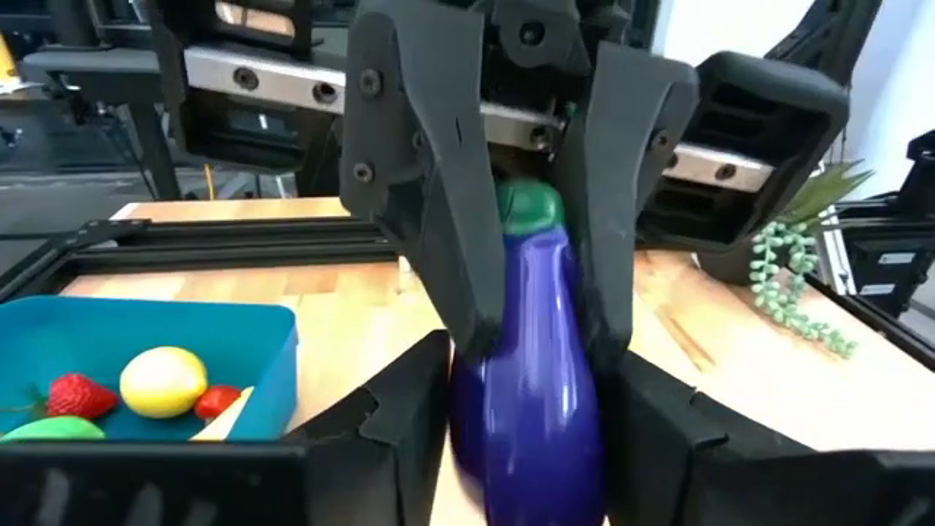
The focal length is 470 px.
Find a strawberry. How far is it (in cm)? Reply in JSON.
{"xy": [82, 399], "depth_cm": 27.9}
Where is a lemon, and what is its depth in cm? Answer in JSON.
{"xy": [164, 377], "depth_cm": 27.8}
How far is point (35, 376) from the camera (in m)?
0.301
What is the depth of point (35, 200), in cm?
249.9
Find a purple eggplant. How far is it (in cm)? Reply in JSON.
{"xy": [528, 446], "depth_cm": 7.3}
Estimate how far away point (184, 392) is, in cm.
28.2
